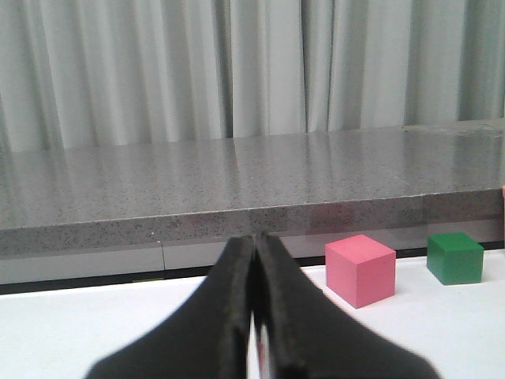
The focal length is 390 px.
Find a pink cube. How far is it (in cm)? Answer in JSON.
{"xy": [360, 264], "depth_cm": 44.5}
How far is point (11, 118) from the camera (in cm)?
110.0
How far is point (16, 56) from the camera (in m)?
1.077
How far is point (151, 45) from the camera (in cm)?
109.8
